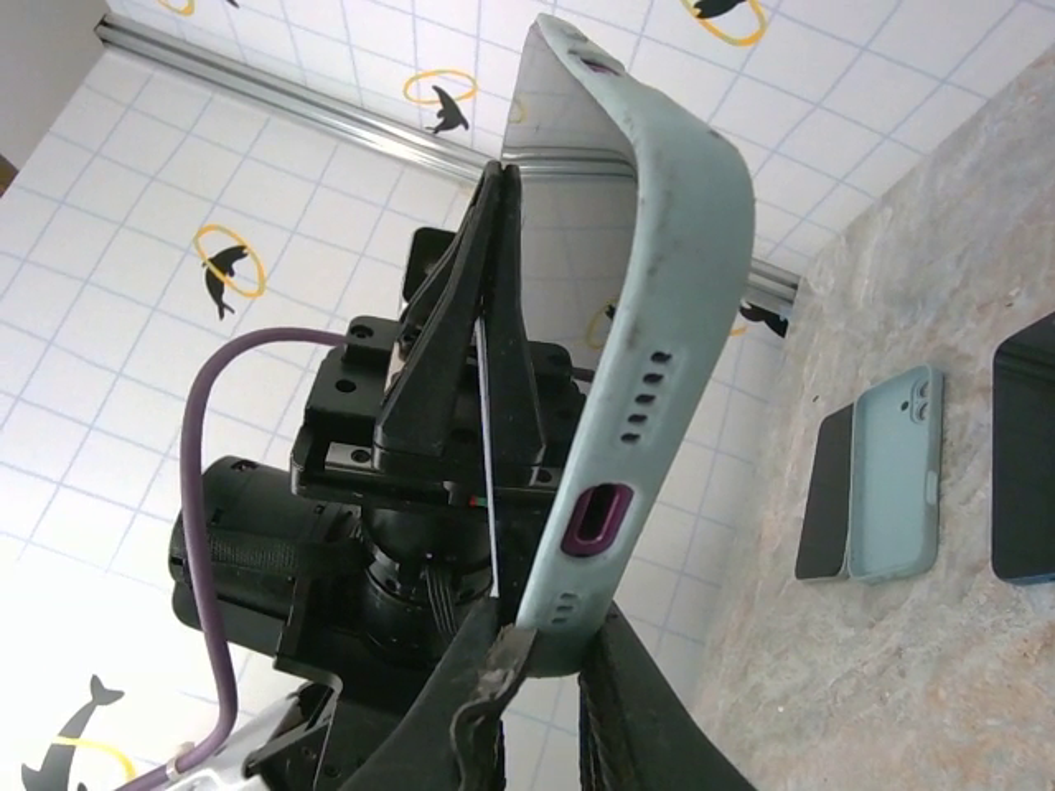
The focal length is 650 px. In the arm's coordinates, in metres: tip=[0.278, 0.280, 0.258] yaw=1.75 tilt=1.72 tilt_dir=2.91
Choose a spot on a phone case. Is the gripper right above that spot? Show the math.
Phone case: pixel (676, 297)
Where the gripper would land: right of the image
Offset right in the image ≈ 0.045 m (measured in the arm's xy plane; from this camera angle, the point appears left of the landing spot)
Offset up in the image ≈ -0.040 m
Image right, in the arm's axes = (cos(yaw), sin(yaw)) = (cos(1.75), sin(1.75)) = (-0.178, 0.984)
Image up, in the arm's axes = (-sin(yaw), cos(yaw)) = (-0.984, -0.178)
Move = offset right × image right + offset up × image up = 0.045 × (-0.178, 0.984) + (-0.040) × (-0.984, -0.178) = (0.031, 0.051) m
New position = tip + move = (0.278, 0.280) + (0.031, 0.051) = (0.309, 0.331) m
Distance to move = √(0.031² + 0.051²) = 0.060 m
Lined up (within 0.02 m)? 0.060 ≥ 0.02, so no
